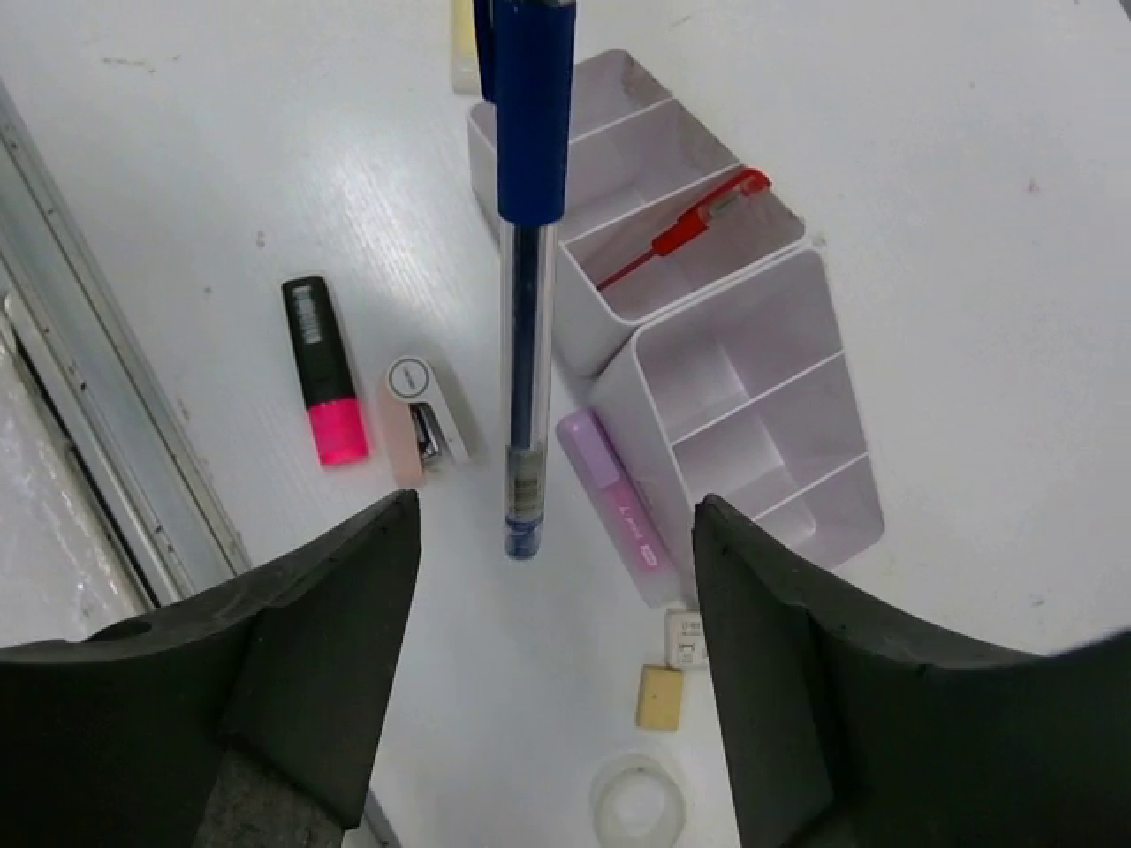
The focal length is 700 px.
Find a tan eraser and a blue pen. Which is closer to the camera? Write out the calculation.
Tan eraser: at (661, 684), depth ≈ 38.4 cm
Blue pen: at (523, 36), depth ≈ 8.2 cm
Depths: 8.2 < 38.4
Closer: blue pen
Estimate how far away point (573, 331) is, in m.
0.351
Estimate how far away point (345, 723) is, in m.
0.106
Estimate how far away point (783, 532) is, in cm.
40.6
